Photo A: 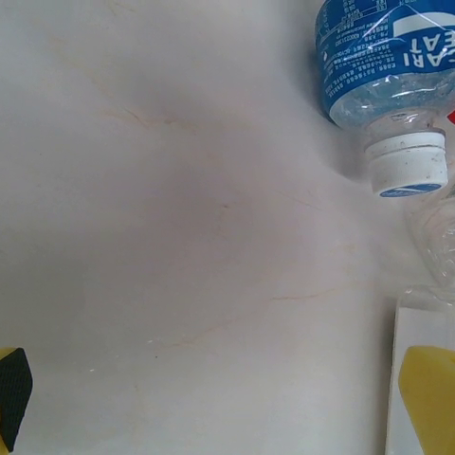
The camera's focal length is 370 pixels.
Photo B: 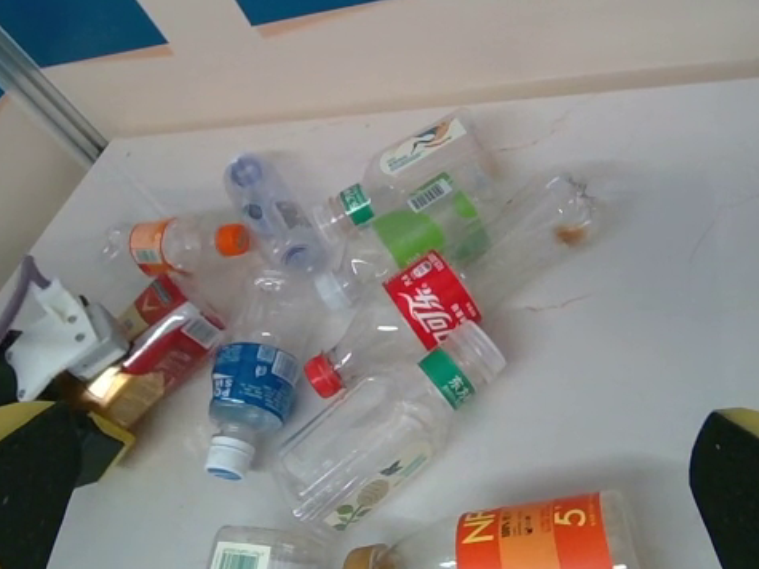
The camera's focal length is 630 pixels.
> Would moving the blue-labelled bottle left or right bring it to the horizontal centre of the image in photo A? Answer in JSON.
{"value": "left"}
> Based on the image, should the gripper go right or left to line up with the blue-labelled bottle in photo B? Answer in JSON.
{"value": "left"}
